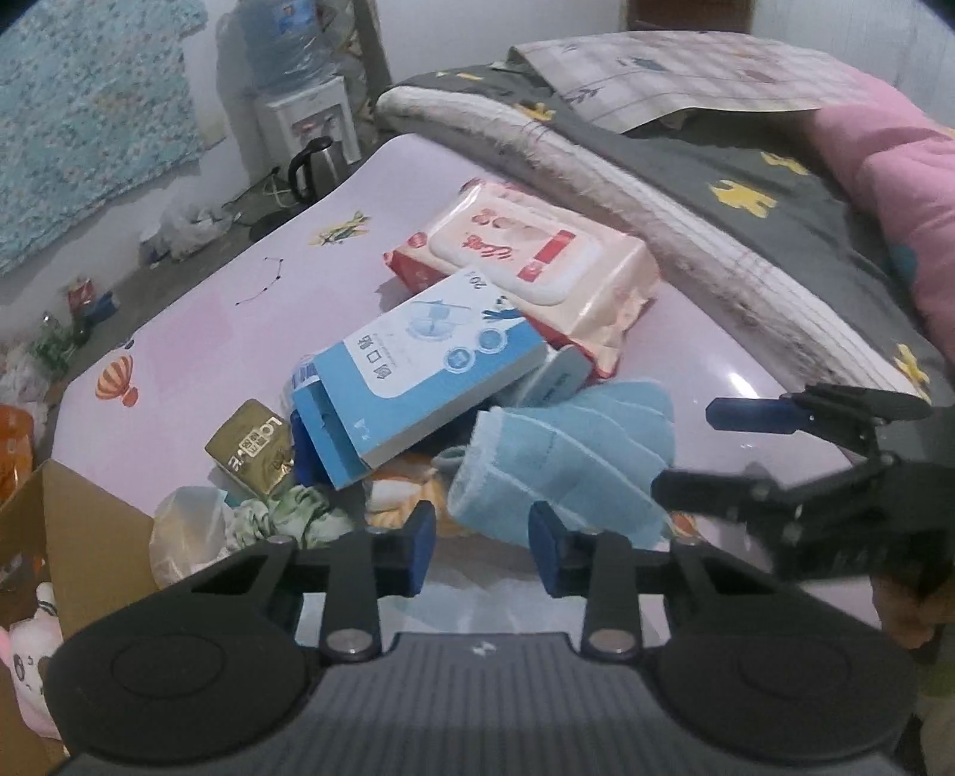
A robot ignoring depth compares the image sizes of the kettle and the gold packet seen at (254, 448). Would it overestimate or underestimate the true size of the gold packet seen at (254, 448) relative to the kettle?
overestimate

Is the kettle closest to the left or right edge of the photo?
left

If a spotlight crossed the photo starting at the right edge, would it light the kettle after or before lighting the centre?
after

Of the kettle and the gold packet seen at (254, 448), is the gold packet seen at (254, 448) the one that isn't nearer the camera?
no

